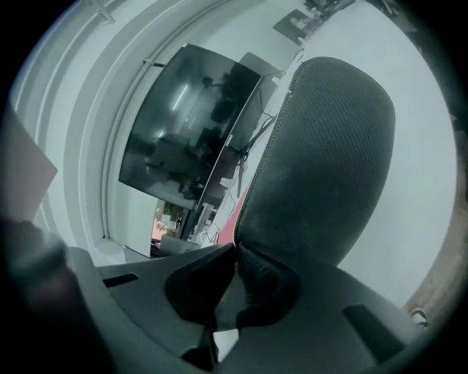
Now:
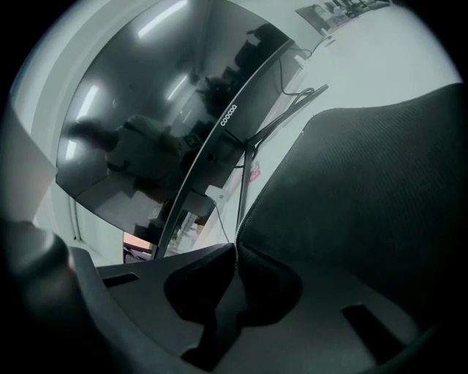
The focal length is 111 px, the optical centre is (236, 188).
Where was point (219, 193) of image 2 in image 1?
[228, 182]
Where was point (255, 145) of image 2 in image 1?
[246, 151]
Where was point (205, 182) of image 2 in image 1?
[219, 175]
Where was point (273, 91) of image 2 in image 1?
[257, 111]
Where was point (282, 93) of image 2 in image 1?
[263, 113]
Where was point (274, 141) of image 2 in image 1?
[255, 148]
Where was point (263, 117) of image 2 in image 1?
[251, 133]
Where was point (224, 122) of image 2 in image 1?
[228, 143]
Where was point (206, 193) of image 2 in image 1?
[220, 182]
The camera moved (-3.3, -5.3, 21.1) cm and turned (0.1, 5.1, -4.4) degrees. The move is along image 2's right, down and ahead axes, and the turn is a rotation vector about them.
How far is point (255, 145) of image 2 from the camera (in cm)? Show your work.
Match in image 1: (246, 151)
Lens distortion: small
With the camera's turn undone = (246, 151) rotated by (-0.1, -5.1, 4.4) degrees = (239, 152)
Disparity in x = 239 − 255 = -16 px
Pixels from centre = 239 − 236 = 3 px
Depth = (focal length × move right − pixels from centre × move ahead) / disparity = (111 × (-3.3) − 3 × 21.1) / (-16) = (-366.3 − 63.3) / (-16) = -429.6 / (-16) = 26.9 cm
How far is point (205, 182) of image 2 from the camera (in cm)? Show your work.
Match in image 1: (219, 175)
Lens distortion: small
With the camera's turn undone = (219, 175) rotated by (-0.1, -5.1, 4.4) degrees = (210, 173)
Disparity in y = 173 − 182 = -9 px, too small to triangulate
Estimated depth ≈ 31.2 cm
